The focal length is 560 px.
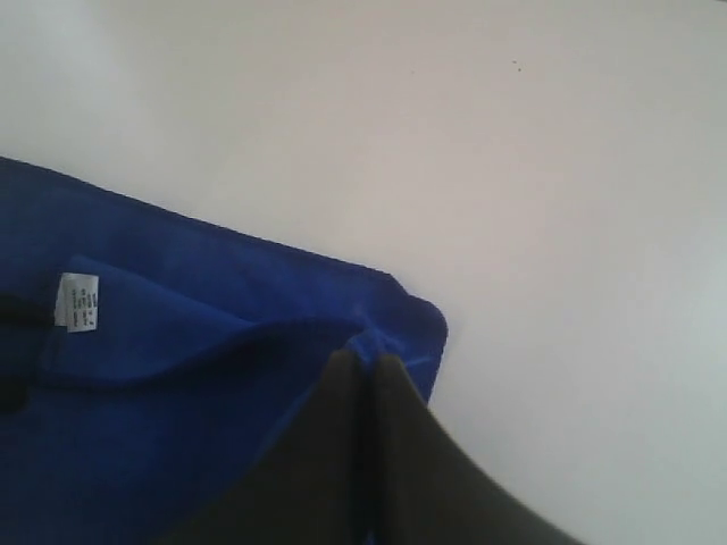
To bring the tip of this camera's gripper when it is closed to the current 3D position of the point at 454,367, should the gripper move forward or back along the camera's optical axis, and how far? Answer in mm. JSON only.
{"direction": "forward", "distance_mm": 145}

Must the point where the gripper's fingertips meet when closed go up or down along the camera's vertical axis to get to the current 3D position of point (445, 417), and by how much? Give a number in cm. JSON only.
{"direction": "down", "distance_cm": 4.5}

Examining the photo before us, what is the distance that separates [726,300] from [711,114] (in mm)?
113

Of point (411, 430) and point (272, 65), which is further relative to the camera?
point (272, 65)

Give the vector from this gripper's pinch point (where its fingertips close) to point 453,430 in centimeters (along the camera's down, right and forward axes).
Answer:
(5.0, 4.2, 13.3)

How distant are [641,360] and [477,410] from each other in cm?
8.0

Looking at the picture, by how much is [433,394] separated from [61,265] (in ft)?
0.673

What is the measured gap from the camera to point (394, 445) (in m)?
0.081

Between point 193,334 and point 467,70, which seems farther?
point 467,70

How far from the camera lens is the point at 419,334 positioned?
27.2 cm

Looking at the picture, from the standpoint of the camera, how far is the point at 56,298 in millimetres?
291

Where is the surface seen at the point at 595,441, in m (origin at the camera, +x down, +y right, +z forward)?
(0.084, 0.102, 0.248)

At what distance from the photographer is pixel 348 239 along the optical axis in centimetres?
29.9

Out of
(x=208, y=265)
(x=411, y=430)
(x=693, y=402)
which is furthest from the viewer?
(x=208, y=265)

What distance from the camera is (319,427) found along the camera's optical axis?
0.280 feet

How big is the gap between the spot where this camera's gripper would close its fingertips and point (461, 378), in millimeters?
153

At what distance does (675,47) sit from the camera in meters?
0.340

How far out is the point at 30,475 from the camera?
0.830 ft

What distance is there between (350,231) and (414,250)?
0.036 meters

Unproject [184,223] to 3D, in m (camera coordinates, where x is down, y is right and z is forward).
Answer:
(-0.014, -0.098, 0.309)

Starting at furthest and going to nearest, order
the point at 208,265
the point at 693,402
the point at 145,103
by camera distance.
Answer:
1. the point at 145,103
2. the point at 208,265
3. the point at 693,402

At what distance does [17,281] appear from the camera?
29.7 centimetres

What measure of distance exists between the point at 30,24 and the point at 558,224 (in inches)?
14.62

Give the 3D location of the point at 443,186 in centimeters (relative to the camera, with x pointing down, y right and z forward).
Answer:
(-3.4, 4.5, 30.9)

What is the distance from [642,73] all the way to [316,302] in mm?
235

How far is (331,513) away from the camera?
0.063 meters
